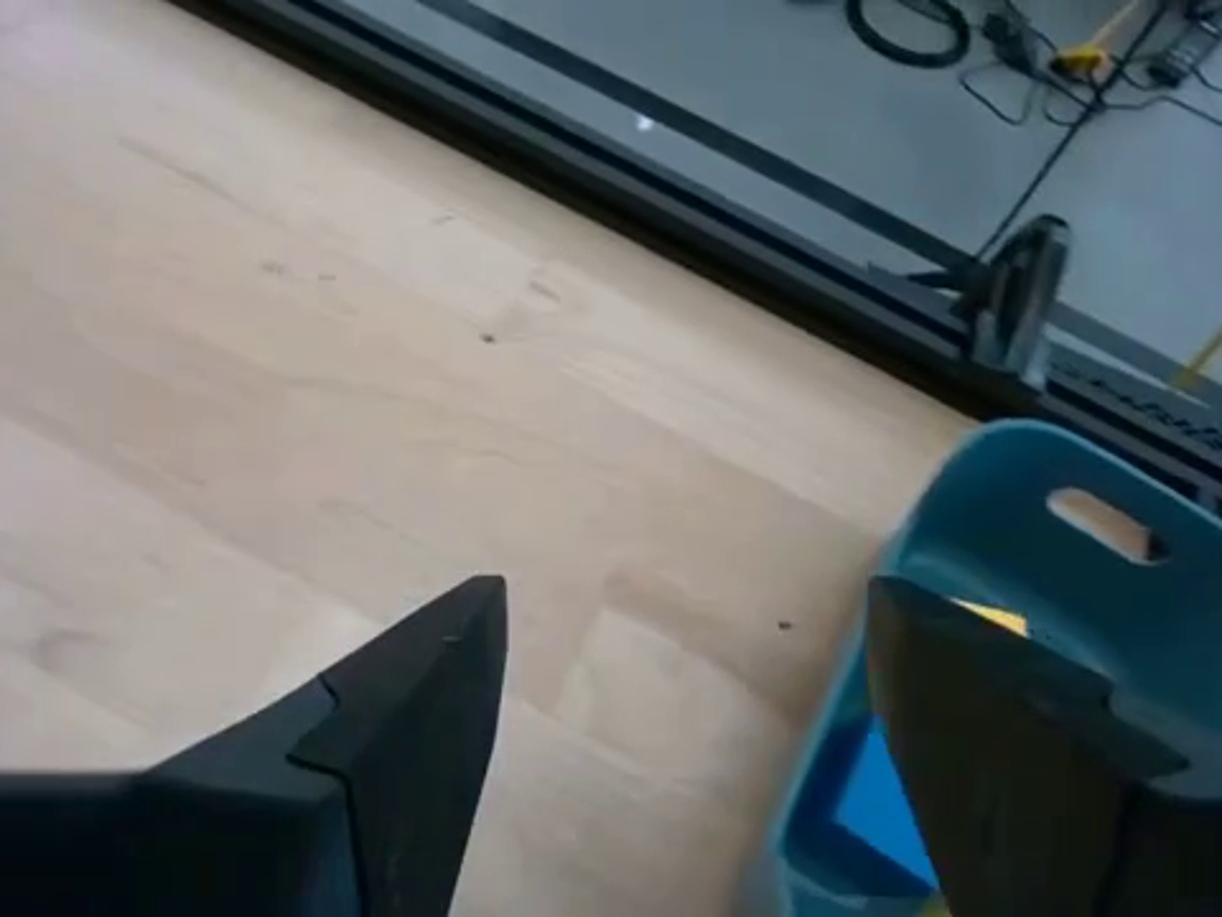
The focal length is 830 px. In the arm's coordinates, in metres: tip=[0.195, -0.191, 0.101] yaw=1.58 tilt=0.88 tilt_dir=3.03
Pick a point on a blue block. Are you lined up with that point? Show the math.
Blue block: at (879, 796)
Where the gripper would land if lowered vertically: (584, 754)
Offset right in the image: about 0.063 m
Offset up in the image: about -0.012 m
Image right, in the arm's axes = (cos(yaw), sin(yaw)) = (cos(1.58), sin(1.58)) = (-0.009, 1.000)
Image up, in the arm's axes = (-sin(yaw), cos(yaw)) = (-1.000, -0.009)
Move = offset right * image right + offset up * image up = 0.063 * (-0.009, 1.000) + (-0.012) * (-1.000, -0.009) = (0.011, 0.063) m
New position = tip + move = (0.195, -0.191) + (0.011, 0.063) = (0.206, -0.128) m
Length of the move = sqrt(0.011^2 + 0.063^2) = 0.064 m
Lined up (within 0.02 m)? 0.064 >= 0.02, so no
